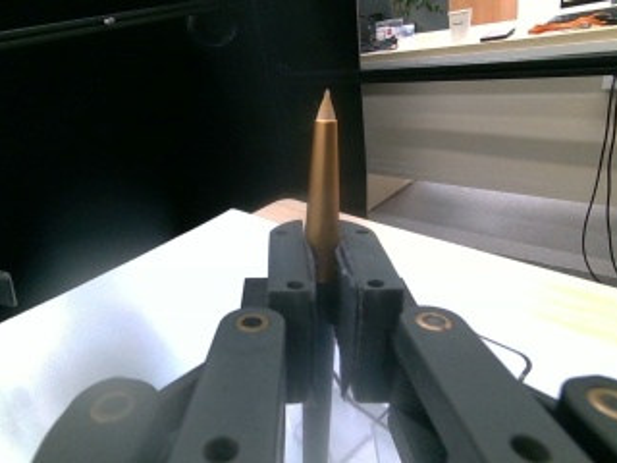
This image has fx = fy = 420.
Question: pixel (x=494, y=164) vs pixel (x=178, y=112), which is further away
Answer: pixel (x=494, y=164)

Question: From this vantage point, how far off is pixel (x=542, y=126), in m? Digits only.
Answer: 1.29

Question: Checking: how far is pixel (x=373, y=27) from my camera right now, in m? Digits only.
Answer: 1.79

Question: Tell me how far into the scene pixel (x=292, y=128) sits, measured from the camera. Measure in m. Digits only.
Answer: 1.43

